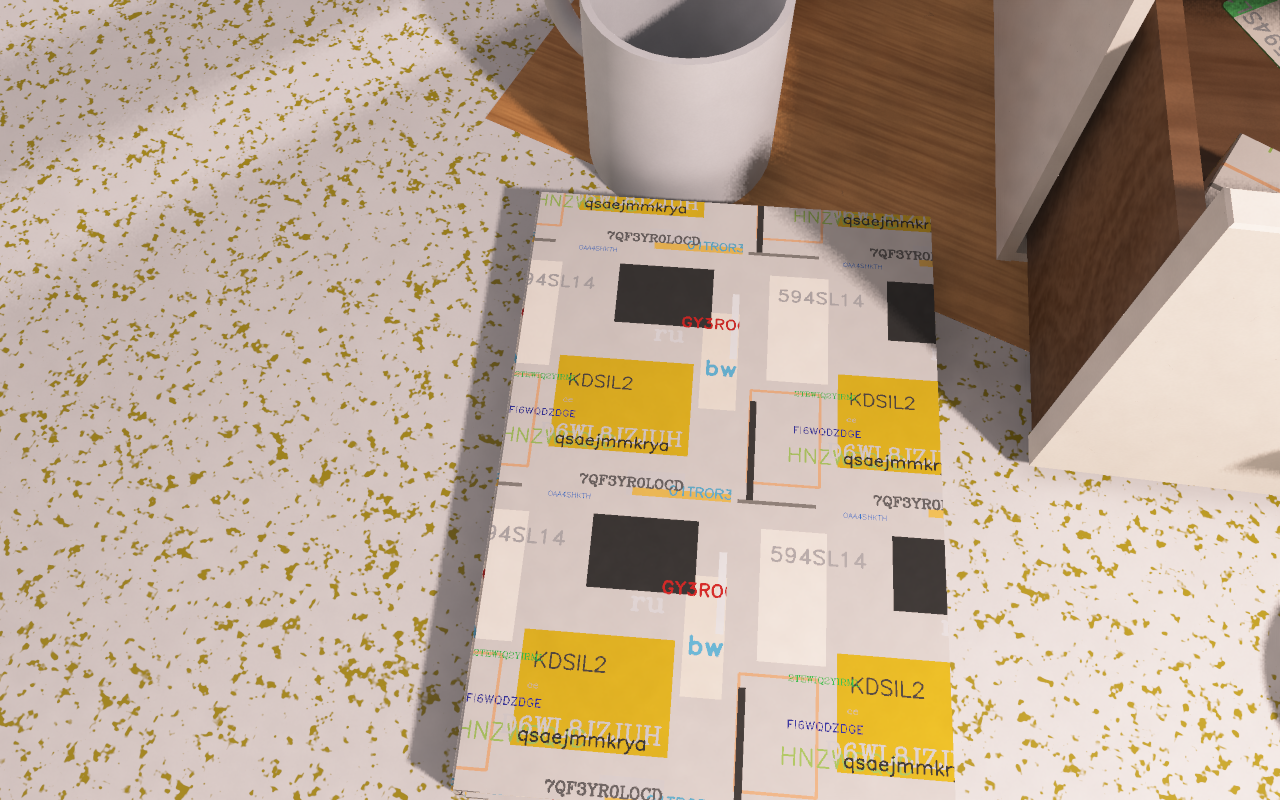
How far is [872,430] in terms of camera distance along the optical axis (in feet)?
1.256

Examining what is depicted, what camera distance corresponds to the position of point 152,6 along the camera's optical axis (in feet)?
1.646

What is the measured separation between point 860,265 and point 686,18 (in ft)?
0.430

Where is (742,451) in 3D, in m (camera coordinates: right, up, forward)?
(0.036, -0.018, 0.380)

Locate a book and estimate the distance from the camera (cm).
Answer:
[716,514], 36.9 cm

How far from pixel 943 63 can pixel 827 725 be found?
0.989 feet

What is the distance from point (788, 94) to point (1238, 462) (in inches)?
9.26

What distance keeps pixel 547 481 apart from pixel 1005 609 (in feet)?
0.542

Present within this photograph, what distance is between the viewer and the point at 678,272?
41.2 centimetres

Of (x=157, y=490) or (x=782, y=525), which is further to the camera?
(x=157, y=490)

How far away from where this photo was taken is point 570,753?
1.101 ft

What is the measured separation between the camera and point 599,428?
38.4 cm

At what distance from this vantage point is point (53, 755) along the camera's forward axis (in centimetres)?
35.6

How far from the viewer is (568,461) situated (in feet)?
1.241

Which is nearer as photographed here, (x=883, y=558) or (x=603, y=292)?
(x=883, y=558)

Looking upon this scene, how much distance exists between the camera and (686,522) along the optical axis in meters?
0.368

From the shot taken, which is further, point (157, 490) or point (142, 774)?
point (157, 490)

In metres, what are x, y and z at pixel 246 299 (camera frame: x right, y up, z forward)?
(-0.157, 0.040, 0.432)
